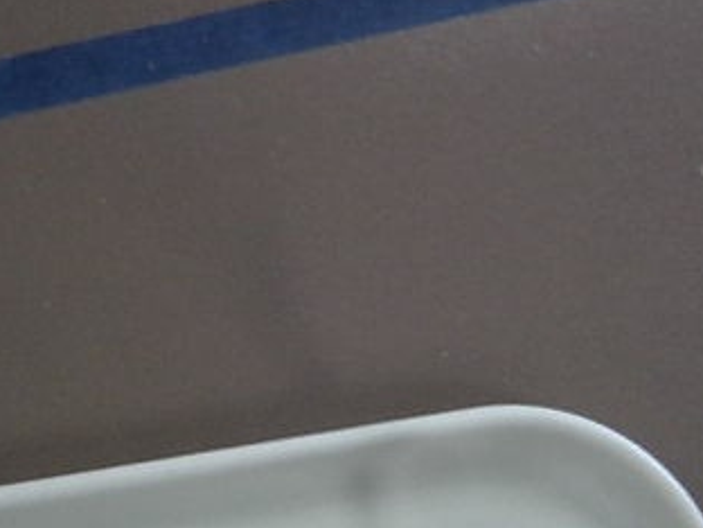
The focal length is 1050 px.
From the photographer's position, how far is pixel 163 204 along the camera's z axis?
17.5 cm

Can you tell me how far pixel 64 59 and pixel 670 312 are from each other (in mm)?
111

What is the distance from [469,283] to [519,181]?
0.064 ft

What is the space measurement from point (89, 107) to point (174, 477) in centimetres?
6.4

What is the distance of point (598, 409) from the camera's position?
6.91 inches

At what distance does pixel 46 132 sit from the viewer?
0.18 m

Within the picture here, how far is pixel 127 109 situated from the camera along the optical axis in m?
0.18

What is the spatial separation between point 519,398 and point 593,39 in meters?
0.06

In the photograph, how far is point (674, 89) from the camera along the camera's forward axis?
187mm

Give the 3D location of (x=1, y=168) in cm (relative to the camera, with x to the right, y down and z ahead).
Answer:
(-5.8, -1.6, 17.4)

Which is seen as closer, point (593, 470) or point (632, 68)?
point (593, 470)

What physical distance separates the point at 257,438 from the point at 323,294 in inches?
1.04

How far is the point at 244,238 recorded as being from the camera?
0.576ft

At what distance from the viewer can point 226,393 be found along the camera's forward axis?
0.17 m

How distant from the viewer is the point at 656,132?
0.18 meters

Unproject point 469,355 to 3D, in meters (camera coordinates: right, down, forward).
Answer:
(0.020, 0.015, 0.175)

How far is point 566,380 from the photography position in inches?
6.93

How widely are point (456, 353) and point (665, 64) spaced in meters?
0.06

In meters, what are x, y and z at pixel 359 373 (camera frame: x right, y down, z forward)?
(0.001, 0.018, 0.173)
